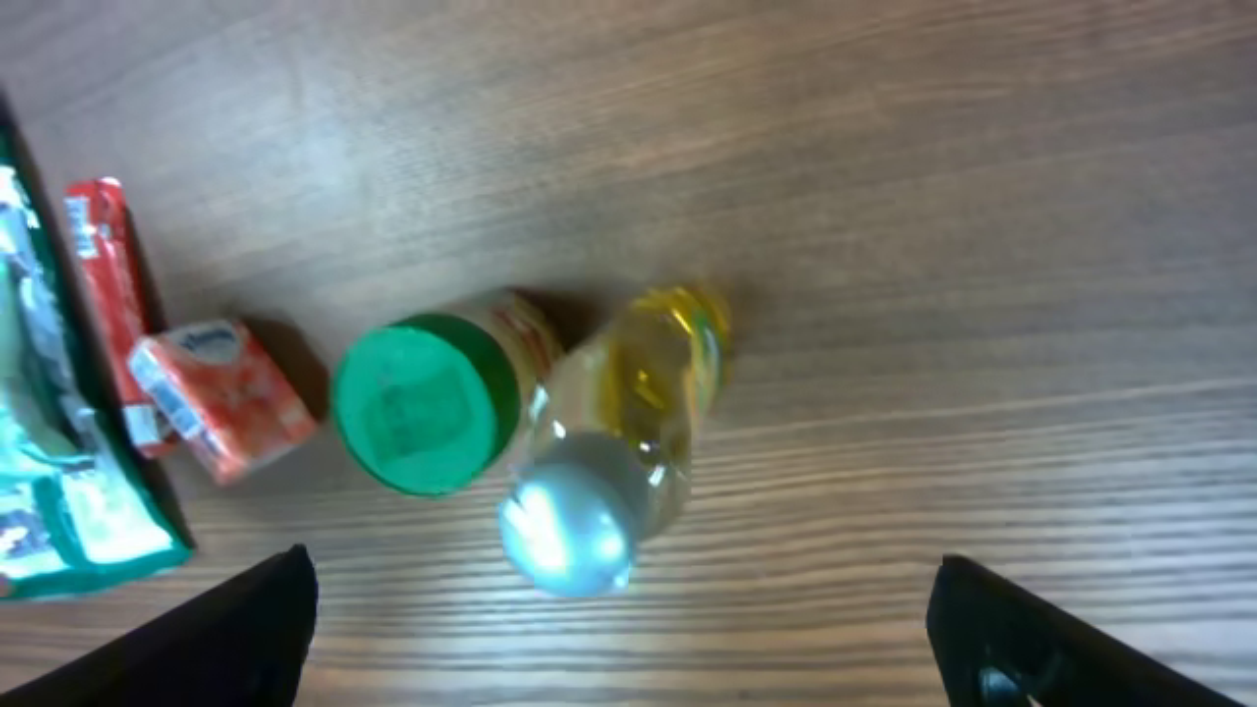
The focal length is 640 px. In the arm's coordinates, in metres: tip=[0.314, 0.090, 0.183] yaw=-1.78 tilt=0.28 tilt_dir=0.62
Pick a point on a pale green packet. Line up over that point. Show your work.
Pale green packet: pixel (89, 539)
Going straight down, the gripper lands at: (687, 407)
Error right in the picture ~ -0.377 m
Error up in the picture ~ -0.150 m
Picture right, in the arm's axes = (cos(yaw), sin(yaw)) = (cos(-1.78), sin(-1.78)) = (-0.208, -0.978)
Picture up, in the arm's axes = (-sin(yaw), cos(yaw)) = (0.978, -0.208)
Move = error right * picture right + error up * picture up = -0.377 * (-0.208, -0.978) + (-0.150) * (0.978, -0.208) = (-0.068, 0.400) m
Target = tip + move = (0.314, 0.090) + (-0.068, 0.400) = (0.246, 0.490) m
Length of the move = sqrt((-0.068)**2 + 0.400**2) = 0.406 m
Lined up already (within 0.02 m)? 0.406 >= 0.02, so no
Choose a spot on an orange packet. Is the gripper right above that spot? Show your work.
Orange packet: pixel (211, 380)
Going straight down, the gripper lands at: (687, 407)
Error right in the picture ~ -0.234 m
Error up in the picture ~ -0.029 m, ignoring height (the point only appears above the landing spot because of the viewpoint)
Picture right, in the arm's axes = (cos(yaw), sin(yaw)) = (cos(-1.78), sin(-1.78)) = (-0.208, -0.978)
Picture up, in the arm's axes = (-sin(yaw), cos(yaw)) = (0.978, -0.208)
Move = error right * picture right + error up * picture up = -0.234 * (-0.208, -0.978) + (-0.029) * (0.978, -0.208) = (0.020, 0.235) m
Target = tip + move = (0.314, 0.090) + (0.020, 0.235) = (0.334, 0.325) m
Length of the move = sqrt(0.020**2 + 0.235**2) = 0.236 m
Lined up (within 0.02 m)? 0.236 >= 0.02, so no
